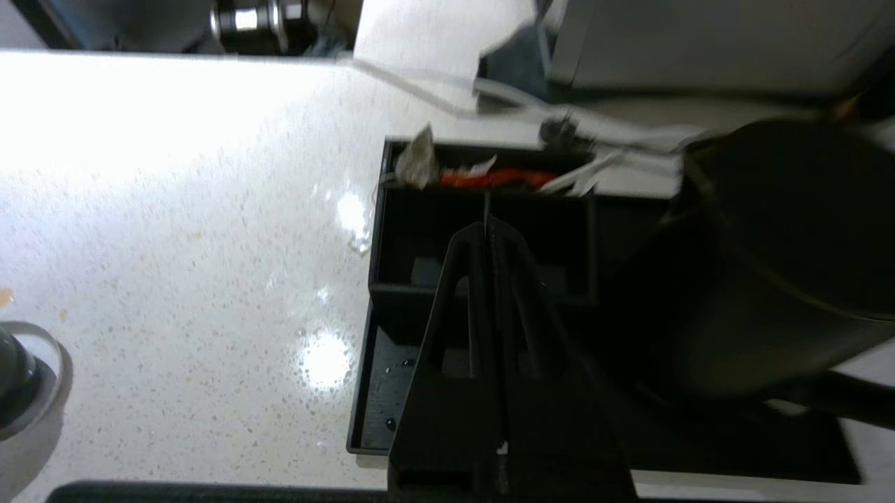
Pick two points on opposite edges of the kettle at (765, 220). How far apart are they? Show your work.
Real span ≈ 17.3 cm
Endpoints: (744, 400), (777, 120)
Span in pixels = √((777 − 744)² + (400 − 120)²) = 282 px
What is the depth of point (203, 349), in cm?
34.4
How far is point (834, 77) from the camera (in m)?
0.47
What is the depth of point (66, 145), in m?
0.46
